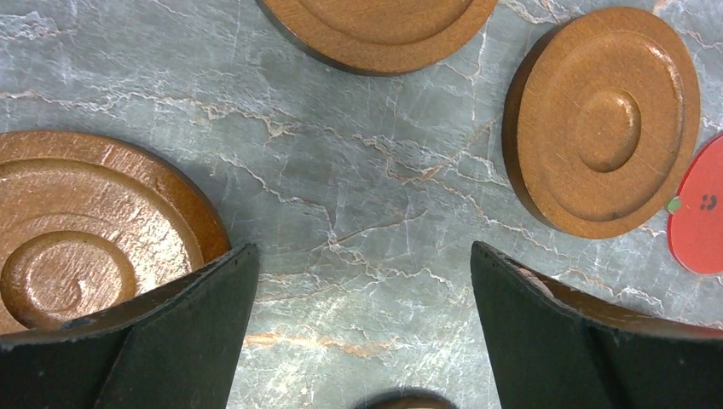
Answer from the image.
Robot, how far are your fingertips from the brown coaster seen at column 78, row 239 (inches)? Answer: 4.0 inches
